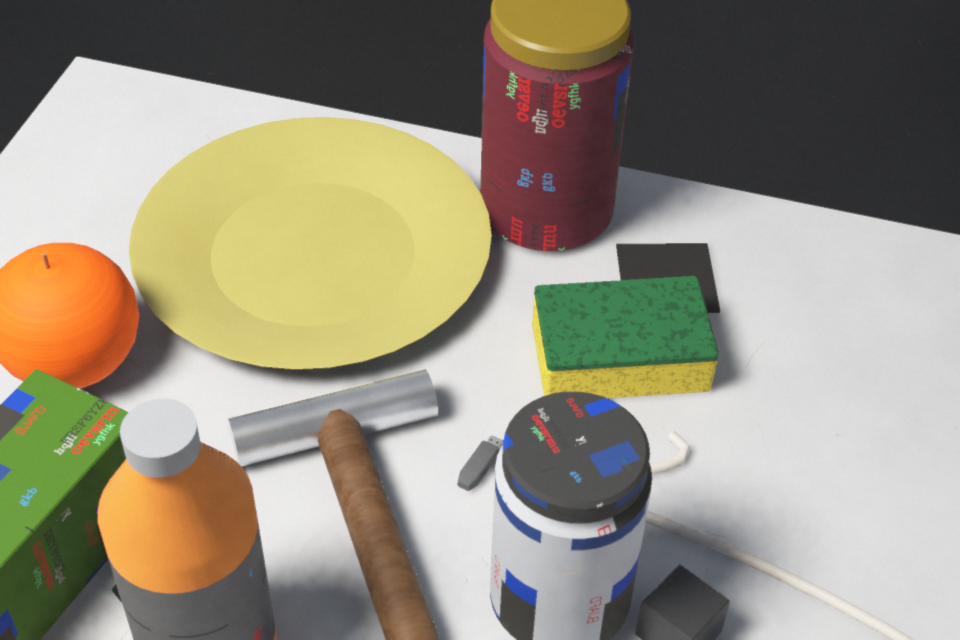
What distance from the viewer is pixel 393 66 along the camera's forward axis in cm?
232.7

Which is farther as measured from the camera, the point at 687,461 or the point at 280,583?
the point at 687,461

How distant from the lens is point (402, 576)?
70.6 centimetres

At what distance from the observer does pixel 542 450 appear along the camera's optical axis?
0.634 metres

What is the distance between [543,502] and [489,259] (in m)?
0.294

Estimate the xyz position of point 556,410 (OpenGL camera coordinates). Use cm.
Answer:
(3.4, -4.0, -64.9)

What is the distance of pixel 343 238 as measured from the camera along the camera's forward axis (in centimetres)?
89.3

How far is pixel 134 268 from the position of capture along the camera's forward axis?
0.850 metres

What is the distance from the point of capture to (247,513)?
61.1 centimetres

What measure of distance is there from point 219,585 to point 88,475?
0.114 metres

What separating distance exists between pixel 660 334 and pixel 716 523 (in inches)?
4.35

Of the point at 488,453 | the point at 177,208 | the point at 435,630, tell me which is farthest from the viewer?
the point at 177,208

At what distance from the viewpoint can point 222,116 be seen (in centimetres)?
97.6

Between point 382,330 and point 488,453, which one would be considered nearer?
point 488,453

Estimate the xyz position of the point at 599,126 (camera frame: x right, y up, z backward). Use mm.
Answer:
(68, 109, -824)

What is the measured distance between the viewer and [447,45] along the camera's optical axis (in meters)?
2.367

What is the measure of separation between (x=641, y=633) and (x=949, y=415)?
233 mm
